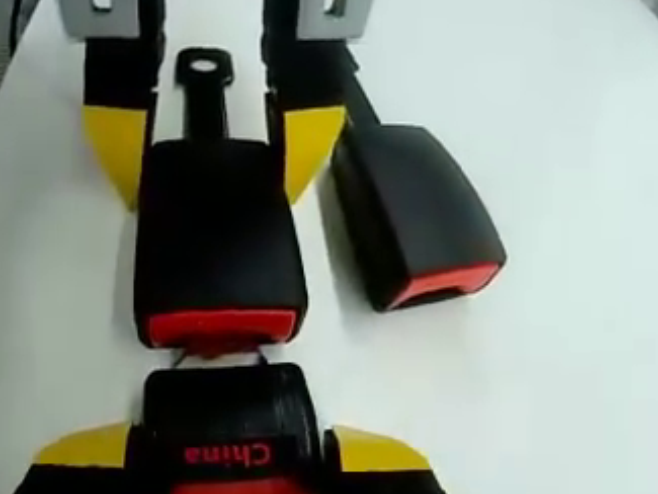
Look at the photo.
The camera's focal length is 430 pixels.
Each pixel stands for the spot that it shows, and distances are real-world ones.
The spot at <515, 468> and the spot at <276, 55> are 0.18 m apart.
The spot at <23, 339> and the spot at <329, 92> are 0.14 m apart.
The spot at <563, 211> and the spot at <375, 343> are 0.16 m apart.
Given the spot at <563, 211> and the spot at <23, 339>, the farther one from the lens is the spot at <563, 211>.
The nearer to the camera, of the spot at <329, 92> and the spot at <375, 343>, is the spot at <329, 92>.
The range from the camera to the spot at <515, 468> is 0.15 m.
